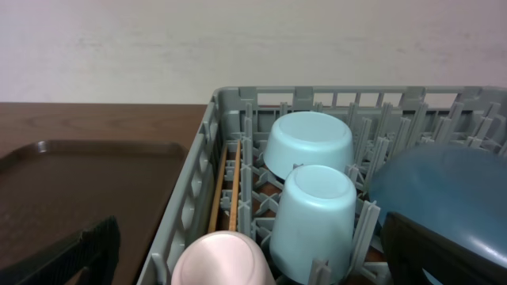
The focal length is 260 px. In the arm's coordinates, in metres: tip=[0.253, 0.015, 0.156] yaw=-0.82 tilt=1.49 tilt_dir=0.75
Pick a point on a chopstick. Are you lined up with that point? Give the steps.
Chopstick: pixel (223, 163)
Where the gripper would land, going straight down: below the image
Gap right in the image ~ -0.047 m
Gap up in the image ~ 0.244 m
Image right, in the arm's axes = (cos(yaw), sin(yaw)) = (cos(-0.82), sin(-0.82)) = (0.682, -0.731)
Image up, in the arm's axes = (-sin(yaw), cos(yaw)) = (0.731, 0.682)
Move = gap right * image right + gap up * image up = -0.047 * (0.682, -0.731) + 0.244 * (0.731, 0.682) = (0.146, 0.201) m
Target = tip + move = (0.253, 0.015) + (0.146, 0.201) = (0.399, 0.216) m
Length of the move = sqrt(0.146**2 + 0.201**2) = 0.248 m
Lined up (within 0.02 m)? 0.248 >= 0.02, so no
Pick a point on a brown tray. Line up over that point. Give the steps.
Brown tray: pixel (74, 182)
Where the gripper would land, going straight down: below the image
Gap right in the image ~ -0.263 m
Gap up in the image ~ 0.225 m
Image right, in the arm's axes = (cos(yaw), sin(yaw)) = (cos(-0.82), sin(-0.82)) = (0.682, -0.731)
Image up, in the arm's axes = (-sin(yaw), cos(yaw)) = (0.731, 0.682)
Move = gap right * image right + gap up * image up = -0.263 * (0.682, -0.731) + 0.225 * (0.731, 0.682) = (-0.015, 0.346) m
Target = tip + move = (0.253, 0.015) + (-0.015, 0.346) = (0.238, 0.361) m
Length of the move = sqrt((-0.015)**2 + 0.346**2) = 0.346 m
Lined up before moving (within 0.02 m)? 0.346 >= 0.02, so no
